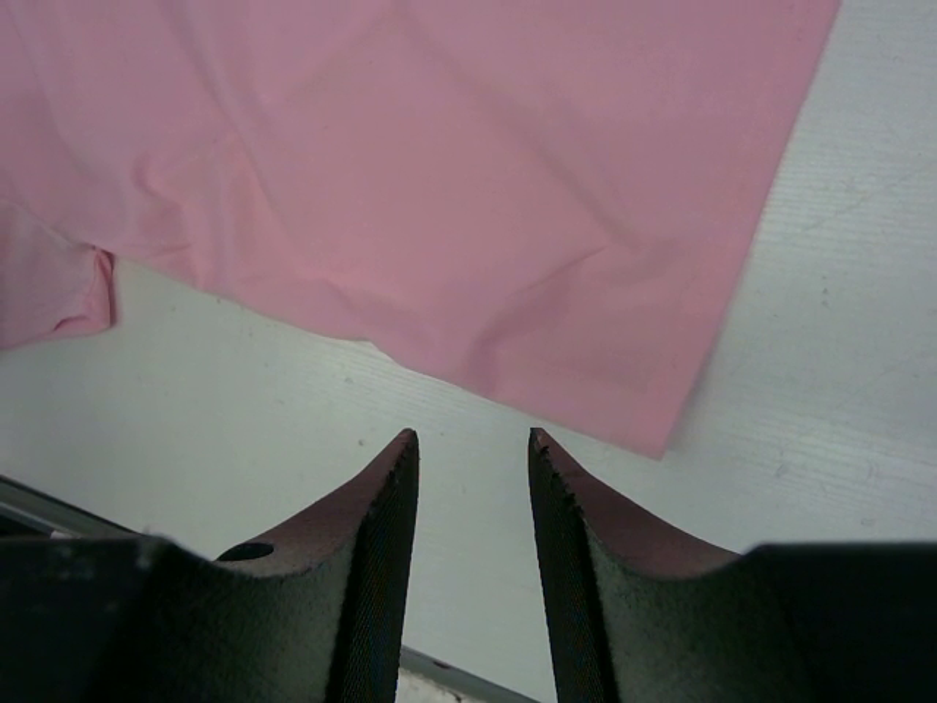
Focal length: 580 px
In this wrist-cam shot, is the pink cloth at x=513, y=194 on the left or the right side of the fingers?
right
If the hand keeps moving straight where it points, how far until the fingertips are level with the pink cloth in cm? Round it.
15
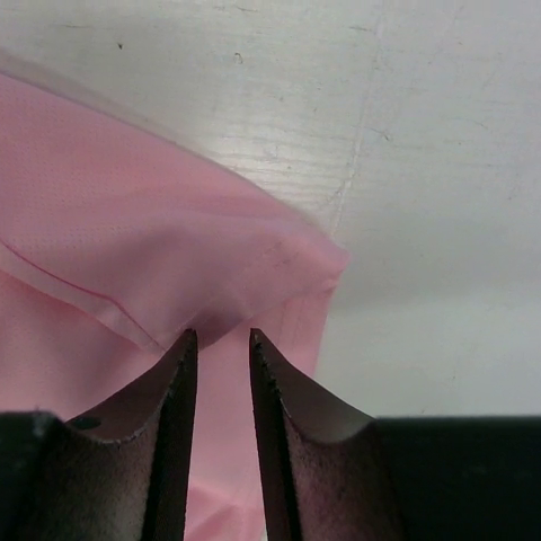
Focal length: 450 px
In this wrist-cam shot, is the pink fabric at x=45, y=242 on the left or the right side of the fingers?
left
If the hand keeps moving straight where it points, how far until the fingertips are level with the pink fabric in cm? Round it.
1
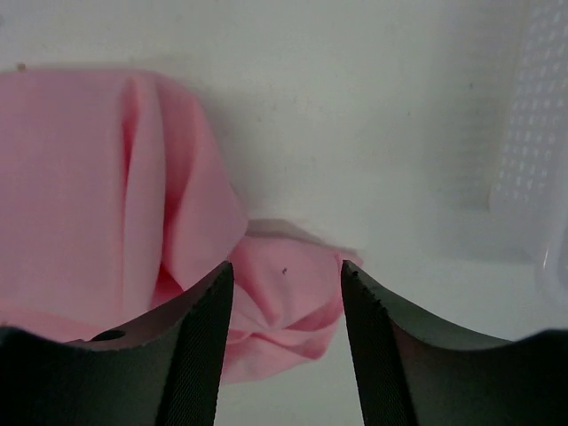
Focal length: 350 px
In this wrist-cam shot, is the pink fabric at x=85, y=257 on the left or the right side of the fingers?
left
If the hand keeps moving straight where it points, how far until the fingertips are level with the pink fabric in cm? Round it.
6
